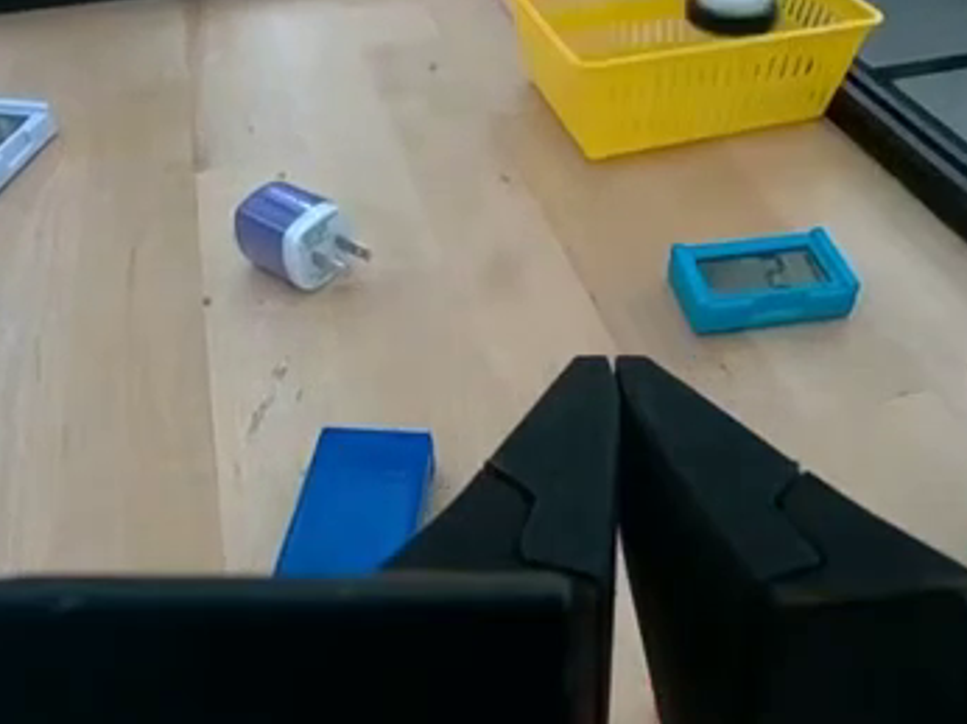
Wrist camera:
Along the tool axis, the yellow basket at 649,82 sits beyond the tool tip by 30 cm.
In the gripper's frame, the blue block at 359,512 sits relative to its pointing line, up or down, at 11 cm down.
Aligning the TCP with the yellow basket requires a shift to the right.
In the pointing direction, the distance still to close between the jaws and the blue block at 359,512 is 11 cm.
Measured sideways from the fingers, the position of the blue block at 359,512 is 6 cm to the left.
